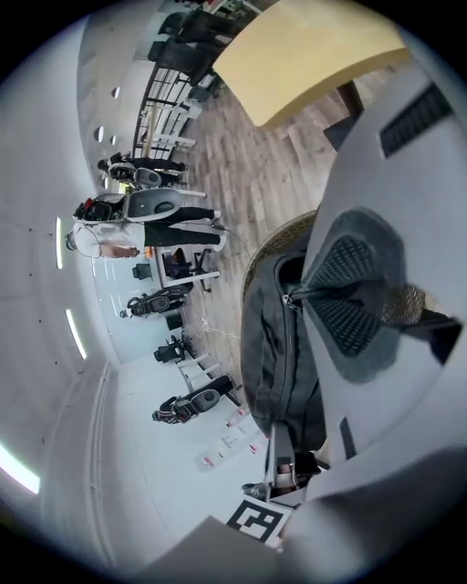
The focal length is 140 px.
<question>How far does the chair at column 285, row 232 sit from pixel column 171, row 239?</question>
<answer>3.9ft.</answer>
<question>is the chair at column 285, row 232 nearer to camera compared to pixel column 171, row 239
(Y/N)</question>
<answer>Y.</answer>
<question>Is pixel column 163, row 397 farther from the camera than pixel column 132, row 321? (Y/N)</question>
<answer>N.</answer>
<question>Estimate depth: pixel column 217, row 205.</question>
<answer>5.1ft.</answer>
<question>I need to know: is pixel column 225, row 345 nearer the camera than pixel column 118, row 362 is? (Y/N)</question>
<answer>Y.</answer>
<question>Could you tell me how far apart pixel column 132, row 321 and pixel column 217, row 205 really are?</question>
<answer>14.5ft.</answer>
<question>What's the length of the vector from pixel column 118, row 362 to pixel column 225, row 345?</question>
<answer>14.0ft.</answer>
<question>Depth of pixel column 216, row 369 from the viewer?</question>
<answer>9.1ft.</answer>
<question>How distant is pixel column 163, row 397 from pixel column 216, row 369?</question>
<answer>5.1ft.</answer>
